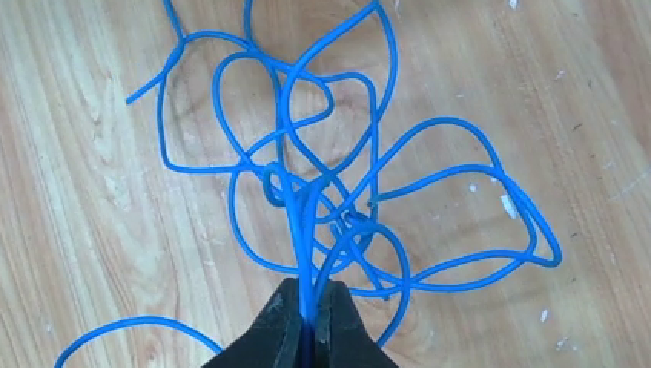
The point at 9,86 is at a depth of 25.7 cm.
The distance from the camera to the point at 85,82 comes out to 25.2 cm.
The point at 625,106 and the point at 154,272 sit about 17.4 cm from each other.
The distance from the camera to the point at 154,272 comes out to 24.1 cm.
The point at 625,106 lies at roughly 21.8 cm from the camera.
The camera sees the point at 83,3 at a depth of 25.5 cm.
The range from the camera to the point at 567,290 is 21.6 cm.
